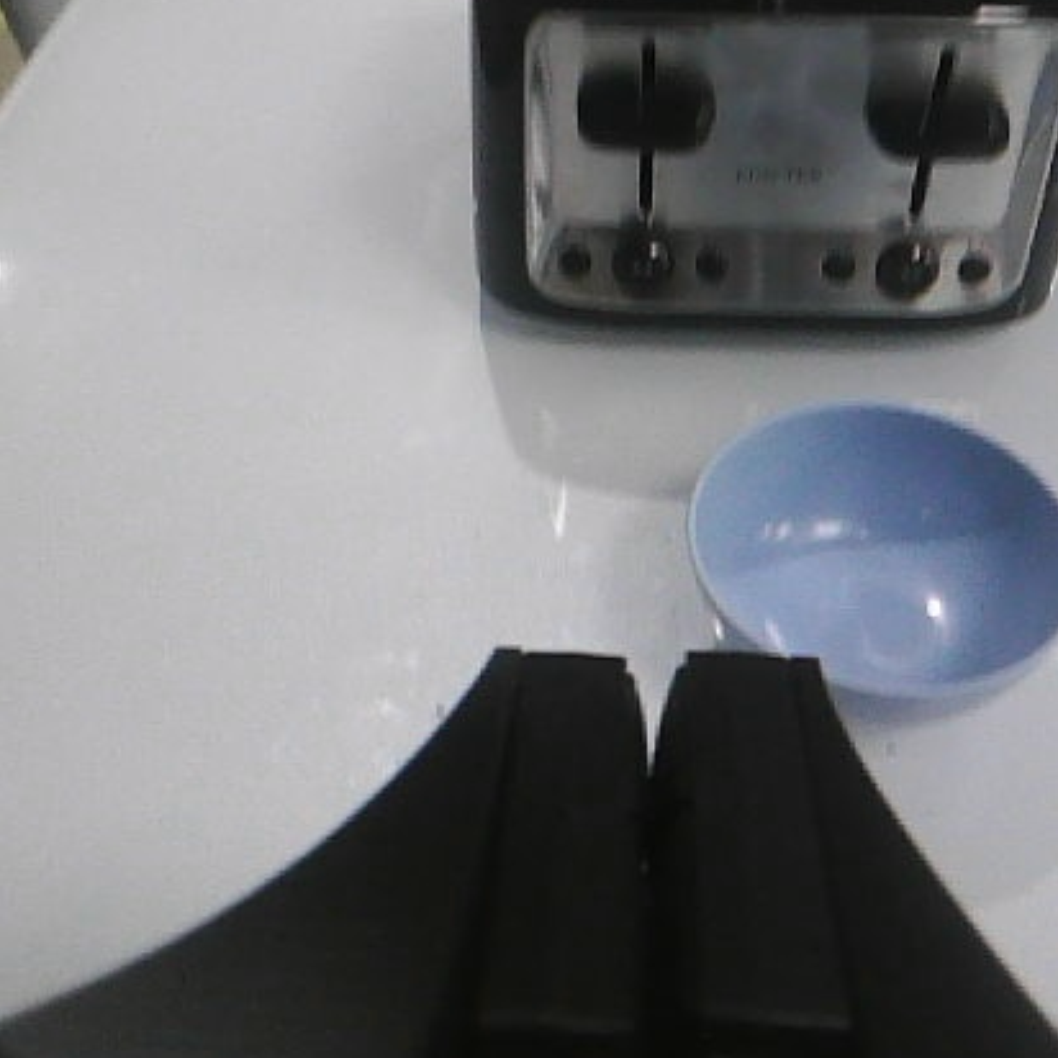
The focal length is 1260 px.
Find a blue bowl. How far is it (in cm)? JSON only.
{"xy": [869, 540], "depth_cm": 48.5}
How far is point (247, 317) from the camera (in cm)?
59.0
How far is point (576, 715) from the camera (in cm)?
10.5
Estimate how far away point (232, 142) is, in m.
0.695
